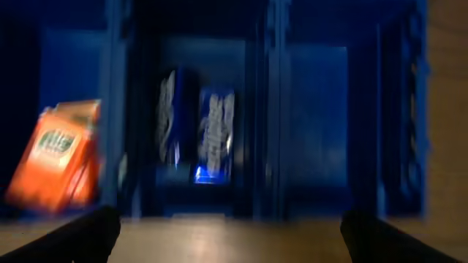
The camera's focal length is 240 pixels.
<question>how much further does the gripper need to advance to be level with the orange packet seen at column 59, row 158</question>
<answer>61mm.</answer>
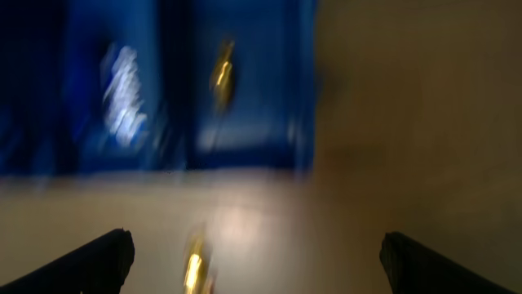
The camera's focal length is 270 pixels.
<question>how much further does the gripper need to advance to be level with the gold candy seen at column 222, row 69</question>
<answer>162mm.</answer>
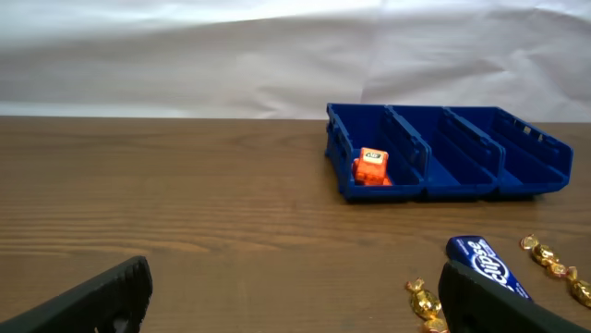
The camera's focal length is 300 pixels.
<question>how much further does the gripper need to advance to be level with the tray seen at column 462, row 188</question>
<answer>276mm.</answer>
